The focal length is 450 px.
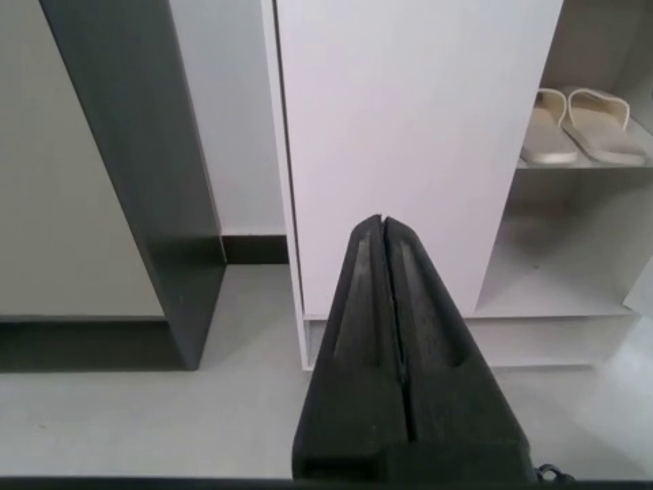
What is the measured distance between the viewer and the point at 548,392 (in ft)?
2.243

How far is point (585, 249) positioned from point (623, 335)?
0.141 m

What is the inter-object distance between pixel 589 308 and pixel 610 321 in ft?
0.174

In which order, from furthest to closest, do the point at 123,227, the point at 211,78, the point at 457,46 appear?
1. the point at 211,78
2. the point at 123,227
3. the point at 457,46

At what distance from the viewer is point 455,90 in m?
0.418

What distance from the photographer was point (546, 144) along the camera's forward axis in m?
0.538

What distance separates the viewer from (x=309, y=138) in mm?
452

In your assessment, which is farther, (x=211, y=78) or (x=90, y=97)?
(x=211, y=78)

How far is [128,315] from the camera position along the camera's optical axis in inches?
24.73

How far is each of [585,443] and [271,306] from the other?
542 millimetres

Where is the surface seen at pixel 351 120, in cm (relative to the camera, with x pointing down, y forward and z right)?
(-12.1, 43.8, 2.4)

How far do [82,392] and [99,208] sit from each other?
1.166ft

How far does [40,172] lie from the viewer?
0.483 m

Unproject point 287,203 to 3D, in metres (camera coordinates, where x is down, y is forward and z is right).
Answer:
(-0.046, 0.502, -0.043)

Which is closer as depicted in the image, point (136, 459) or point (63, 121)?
point (63, 121)

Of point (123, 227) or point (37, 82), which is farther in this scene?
point (123, 227)

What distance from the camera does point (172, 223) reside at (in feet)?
2.073

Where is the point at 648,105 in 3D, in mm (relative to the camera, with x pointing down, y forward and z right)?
(-185, 574, 425)

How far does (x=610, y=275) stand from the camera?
65.9 centimetres

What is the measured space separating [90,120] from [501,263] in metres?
0.578

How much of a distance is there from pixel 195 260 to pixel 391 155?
0.401m

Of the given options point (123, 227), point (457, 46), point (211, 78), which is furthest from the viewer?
point (211, 78)

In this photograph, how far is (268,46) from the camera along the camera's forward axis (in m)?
0.397
